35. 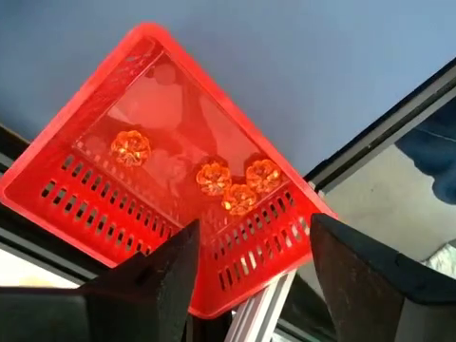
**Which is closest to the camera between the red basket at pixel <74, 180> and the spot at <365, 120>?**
The red basket at pixel <74, 180> is in front.

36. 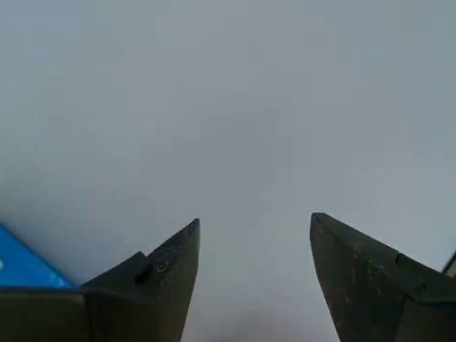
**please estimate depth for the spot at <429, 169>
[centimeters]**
22.6 centimetres.

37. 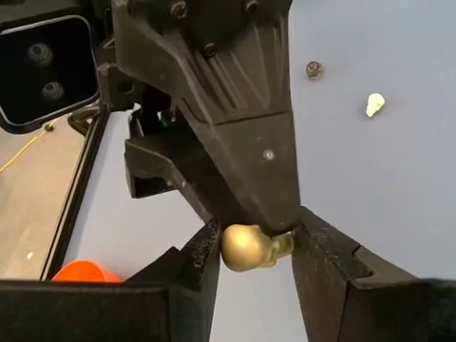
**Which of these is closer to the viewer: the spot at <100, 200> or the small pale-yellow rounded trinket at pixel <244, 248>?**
Going with the small pale-yellow rounded trinket at pixel <244, 248>.

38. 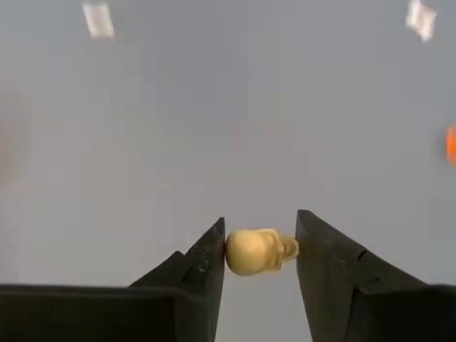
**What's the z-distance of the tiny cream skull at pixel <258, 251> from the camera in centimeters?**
About 9.1 centimetres.

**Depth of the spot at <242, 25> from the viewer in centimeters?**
28.1 centimetres, roughly.

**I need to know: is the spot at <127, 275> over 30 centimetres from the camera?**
No

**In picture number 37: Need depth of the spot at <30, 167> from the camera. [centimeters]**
I'd say 246.8 centimetres.

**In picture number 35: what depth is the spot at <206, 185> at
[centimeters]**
About 21.2 centimetres.

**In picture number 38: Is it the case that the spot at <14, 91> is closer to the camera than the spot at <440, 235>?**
No

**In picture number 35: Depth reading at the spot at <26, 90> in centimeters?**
17.5 centimetres or so.

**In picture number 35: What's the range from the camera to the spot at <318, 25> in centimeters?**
About 17.2 centimetres.

